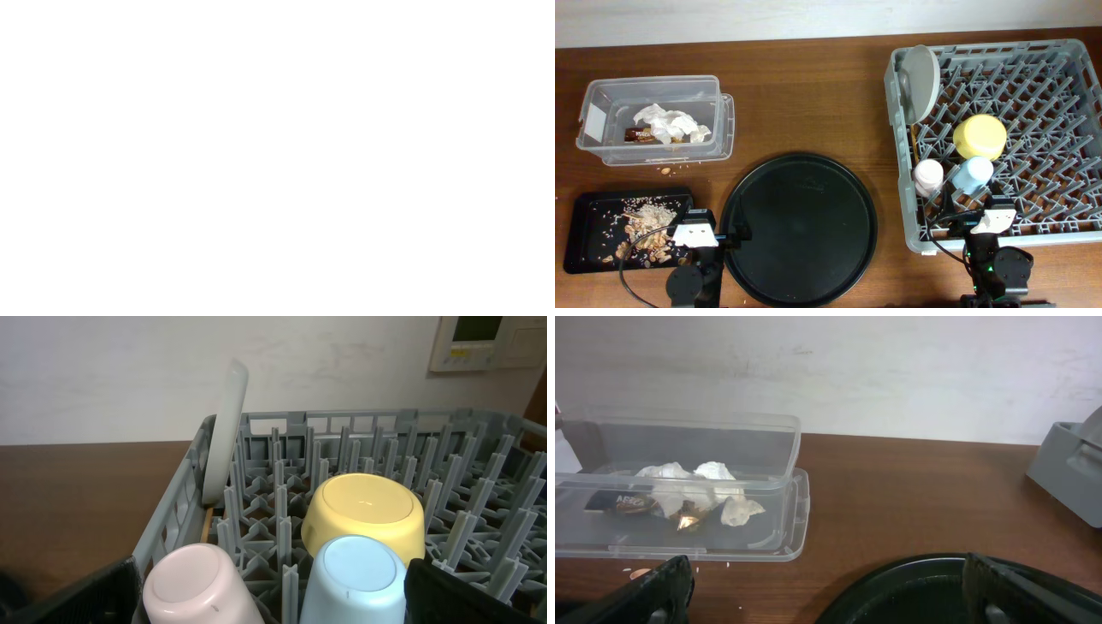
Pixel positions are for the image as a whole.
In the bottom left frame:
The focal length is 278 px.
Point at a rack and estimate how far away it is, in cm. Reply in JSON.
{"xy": [171, 521], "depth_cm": 25.4}
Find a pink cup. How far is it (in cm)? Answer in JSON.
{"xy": [192, 586], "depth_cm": 16.6}
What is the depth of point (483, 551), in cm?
29.9
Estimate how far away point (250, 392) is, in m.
0.59
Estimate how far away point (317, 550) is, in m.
0.25
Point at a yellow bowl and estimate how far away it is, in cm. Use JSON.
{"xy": [366, 509], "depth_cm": 24.3}
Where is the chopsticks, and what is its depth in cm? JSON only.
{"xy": [206, 525], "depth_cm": 34.4}
